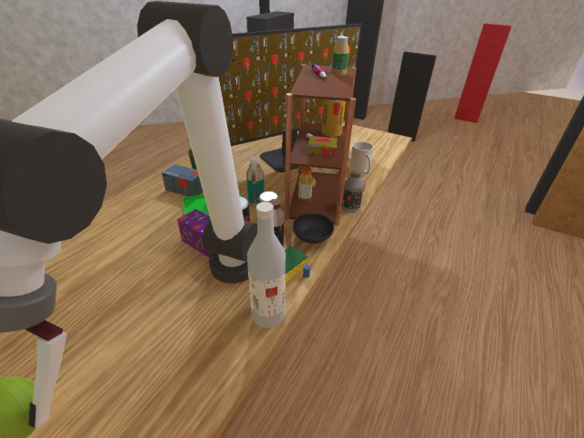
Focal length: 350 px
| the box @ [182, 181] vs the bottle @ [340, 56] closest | the bottle |
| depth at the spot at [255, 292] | 71.2 centimetres |
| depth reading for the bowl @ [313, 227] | 105.1 centimetres |
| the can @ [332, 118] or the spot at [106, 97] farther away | the can @ [332, 118] |
